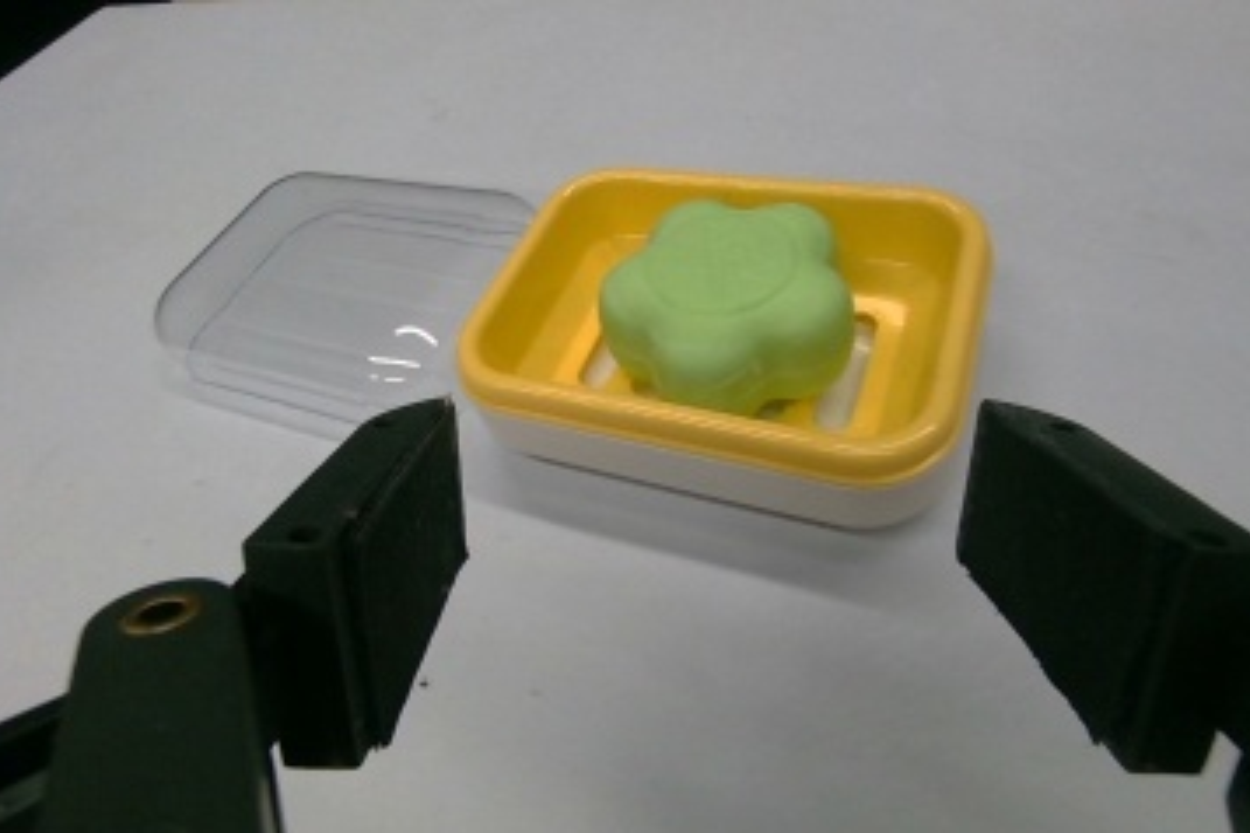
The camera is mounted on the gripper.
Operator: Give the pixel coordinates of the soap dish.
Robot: 551,386
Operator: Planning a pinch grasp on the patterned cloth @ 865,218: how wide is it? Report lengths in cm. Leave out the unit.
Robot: No patterned cloth in view
